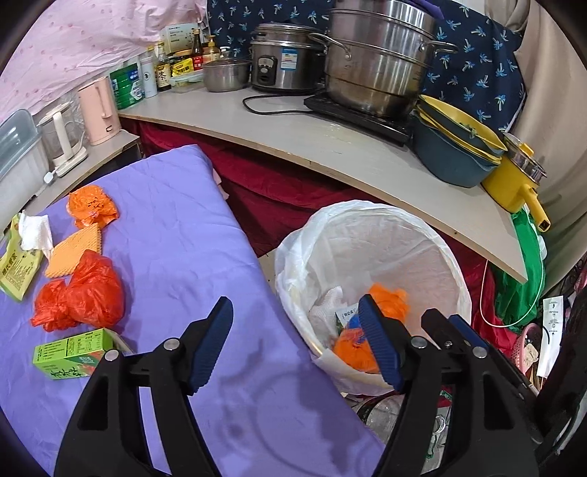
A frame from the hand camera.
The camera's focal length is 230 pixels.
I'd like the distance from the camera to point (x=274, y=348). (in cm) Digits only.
21.7

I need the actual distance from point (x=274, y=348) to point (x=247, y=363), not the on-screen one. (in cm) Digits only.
3.3

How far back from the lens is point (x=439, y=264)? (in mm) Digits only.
294

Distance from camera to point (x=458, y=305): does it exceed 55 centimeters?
no

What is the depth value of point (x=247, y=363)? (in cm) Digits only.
20.3

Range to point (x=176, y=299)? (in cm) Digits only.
23.4

